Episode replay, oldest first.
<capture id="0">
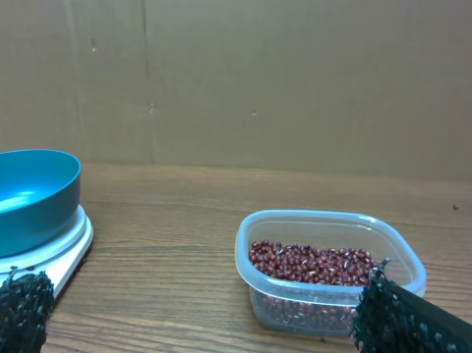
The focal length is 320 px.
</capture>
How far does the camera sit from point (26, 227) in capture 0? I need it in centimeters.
The range from the camera to point (26, 227) in capture 0 is 29.4 centimetres.
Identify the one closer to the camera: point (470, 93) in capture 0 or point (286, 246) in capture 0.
In the comparison between point (470, 93) in capture 0 and point (286, 246) in capture 0, the closer to the camera is point (286, 246) in capture 0.
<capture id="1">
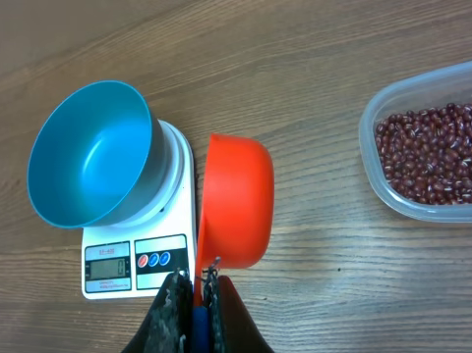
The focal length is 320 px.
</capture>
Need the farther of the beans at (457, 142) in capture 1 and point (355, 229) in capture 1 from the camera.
Of the beans at (457, 142) in capture 1 and point (355, 229) in capture 1, the one sitting further away is point (355, 229) in capture 1.
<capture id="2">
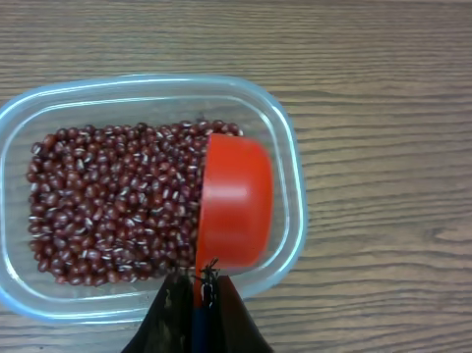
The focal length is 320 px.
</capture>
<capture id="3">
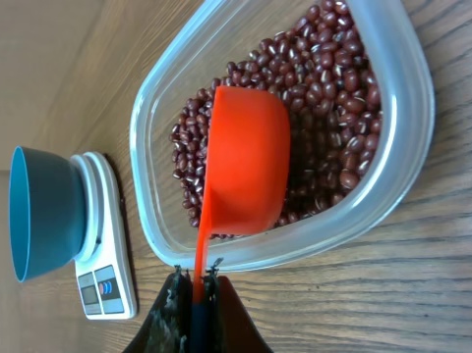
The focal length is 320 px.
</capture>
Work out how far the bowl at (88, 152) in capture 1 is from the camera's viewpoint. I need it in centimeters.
From where the picture was taken, the bowl at (88, 152) in capture 1 is about 39.4 centimetres away.
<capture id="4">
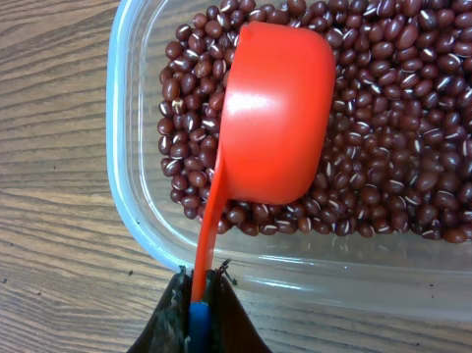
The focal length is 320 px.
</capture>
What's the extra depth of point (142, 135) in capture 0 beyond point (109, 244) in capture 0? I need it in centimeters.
The difference in camera distance, point (142, 135) in capture 0 minus point (109, 244) in capture 0, is 21.5 centimetres.
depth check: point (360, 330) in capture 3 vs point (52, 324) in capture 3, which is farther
From the camera's viewpoint, the farther of point (360, 330) in capture 3 and point (52, 324) in capture 3 is point (52, 324) in capture 3.
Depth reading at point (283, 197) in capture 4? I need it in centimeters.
Point (283, 197) in capture 4 lies at roughly 10.6 centimetres from the camera.
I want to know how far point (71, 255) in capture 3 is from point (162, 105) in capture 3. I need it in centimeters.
The distance separating point (71, 255) in capture 3 and point (162, 105) in capture 3 is roughly 26.8 centimetres.
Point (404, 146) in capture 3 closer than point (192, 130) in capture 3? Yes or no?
Yes.
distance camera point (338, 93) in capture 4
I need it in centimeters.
From the lens, point (338, 93) in capture 4 is about 13.1 centimetres away.
